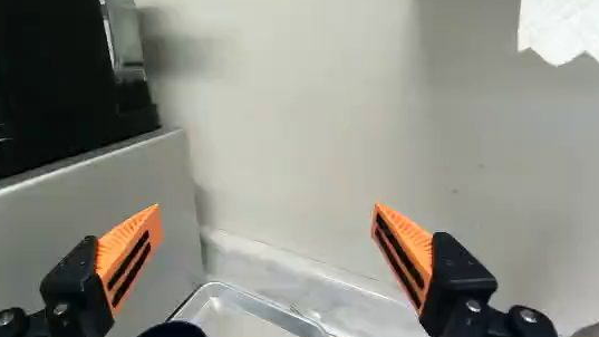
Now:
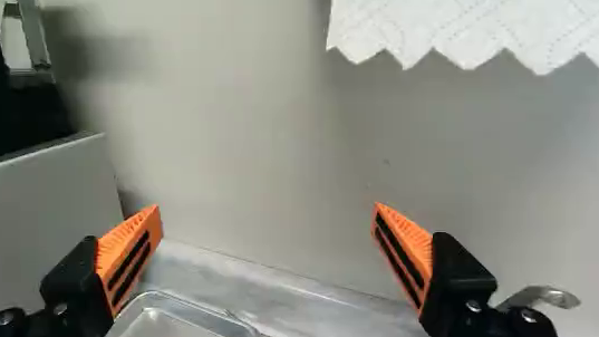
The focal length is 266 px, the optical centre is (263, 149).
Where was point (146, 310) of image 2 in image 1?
[212, 300]
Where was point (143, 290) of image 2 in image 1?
[207, 281]
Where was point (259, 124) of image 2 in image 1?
[339, 123]
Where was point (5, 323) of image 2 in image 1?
on the gripper
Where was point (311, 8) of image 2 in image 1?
[410, 6]
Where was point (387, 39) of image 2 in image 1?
[589, 43]
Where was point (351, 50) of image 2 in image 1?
[549, 52]
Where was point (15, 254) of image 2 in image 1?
hidden
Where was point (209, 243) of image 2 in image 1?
[273, 240]
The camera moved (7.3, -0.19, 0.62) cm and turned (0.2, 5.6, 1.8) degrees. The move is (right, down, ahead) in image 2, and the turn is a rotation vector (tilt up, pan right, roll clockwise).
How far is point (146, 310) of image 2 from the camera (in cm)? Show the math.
Same point in image 1: (212, 300)
Lens distortion: small
With the camera's turn undone = (212, 300) rotated by (-0.2, -5.6, -1.8) degrees = (189, 307)
Parallax in x = 189 - 146 = 43 px
Pixels from centre = 189 - 263 = -74 px
Depth = (focal length * move right - pixels from centre * move ahead) / parallax = (266 * 7.3 - (-74) * 0.62) / 43 = (1941.8 - (-45.88)) / 43 = 1987.68 / 43 = 46.2 cm
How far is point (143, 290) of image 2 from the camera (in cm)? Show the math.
Same point in image 1: (207, 281)
Lens distortion: small
With the camera's turn undone = (207, 281) rotated by (-0.2, -5.6, -1.8) degrees = (183, 288)
Parallax in x = 183 - 143 = 40 px
Pixels from centre = 183 - 263 = -80 px
Depth = (focal length * move right - pixels from centre * move ahead) / parallax = (266 * 7.3 - (-80) * 0.62) / 40 = (1941.8 - (-49.6)) / 40 = 1991.4 / 40 = 49.8 cm
